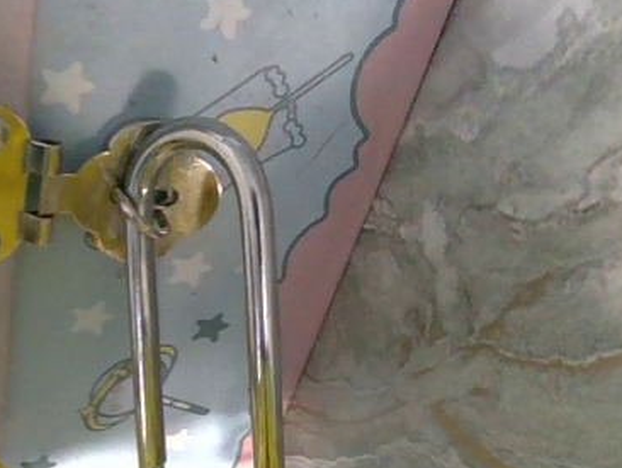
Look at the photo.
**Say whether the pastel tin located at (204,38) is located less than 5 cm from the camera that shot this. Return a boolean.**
false

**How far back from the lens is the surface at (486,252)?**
The surface at (486,252) is at a depth of 9.8 cm.

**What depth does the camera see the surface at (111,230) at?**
In this image, the depth of the surface at (111,230) is roughly 9.4 cm.

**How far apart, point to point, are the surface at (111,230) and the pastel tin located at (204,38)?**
The distance from the surface at (111,230) to the pastel tin located at (204,38) is 2.9 cm.

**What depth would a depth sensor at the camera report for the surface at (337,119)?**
Relative to the camera, the surface at (337,119) sits at a depth of 10.5 cm.

